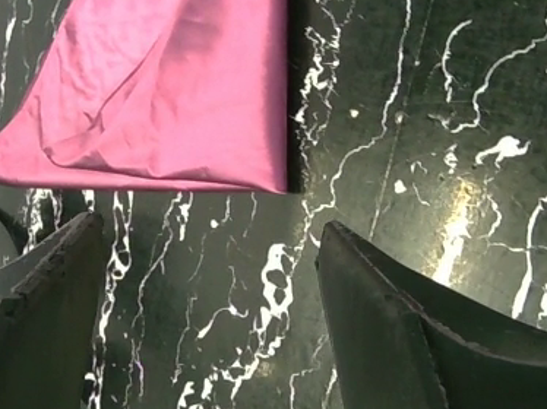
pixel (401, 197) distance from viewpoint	305 mm
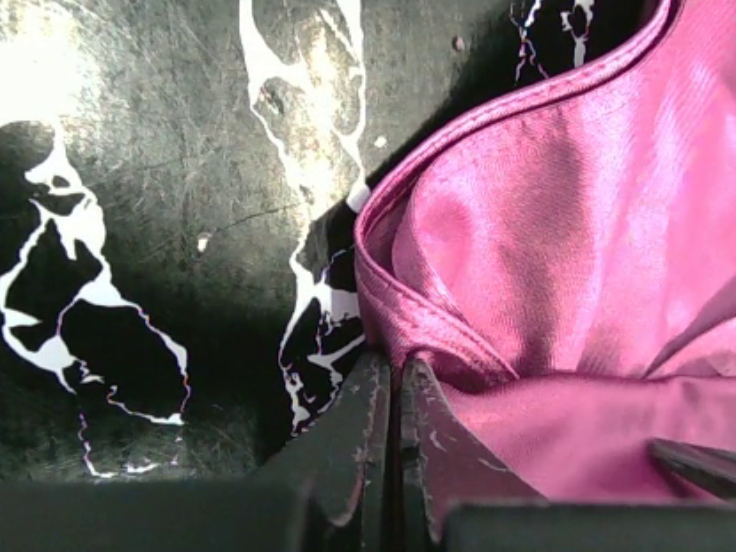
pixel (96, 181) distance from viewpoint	106 mm
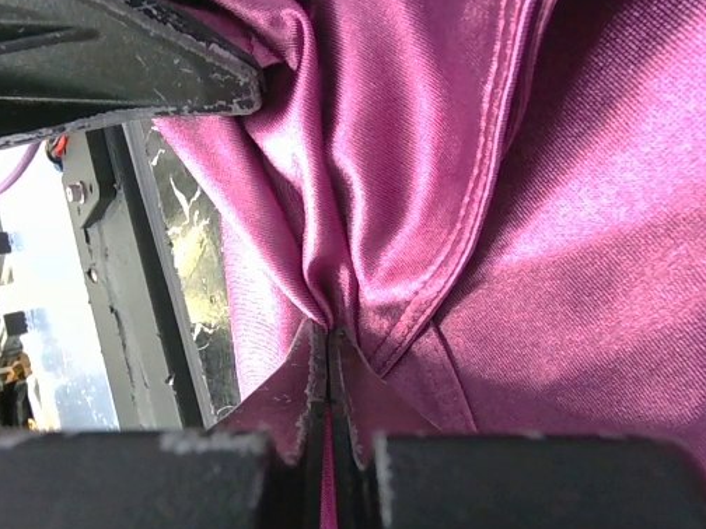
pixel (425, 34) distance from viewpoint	110 mm
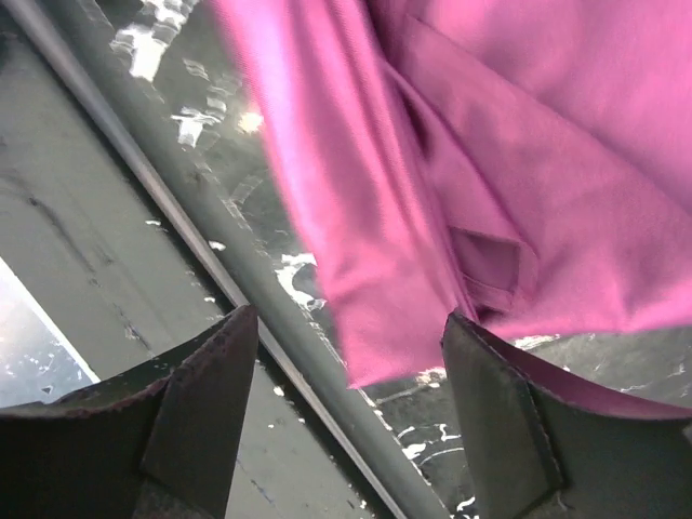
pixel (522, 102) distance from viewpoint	150 mm
